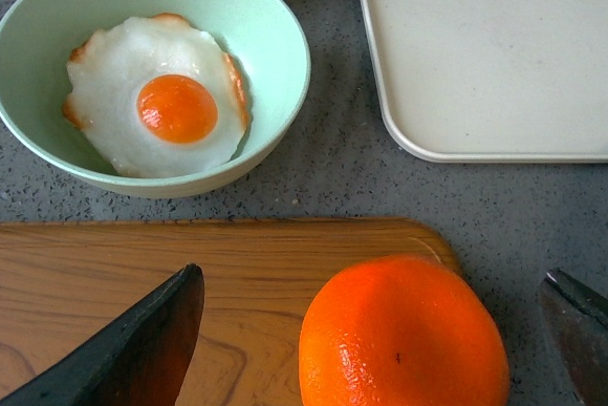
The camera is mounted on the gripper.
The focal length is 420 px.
end effector aim correction toward the plate at pixel (518, 44): 0.129 metres right / 0.010 metres up.
fingertip approach distance the plate at pixel (518, 44): 0.240 metres.
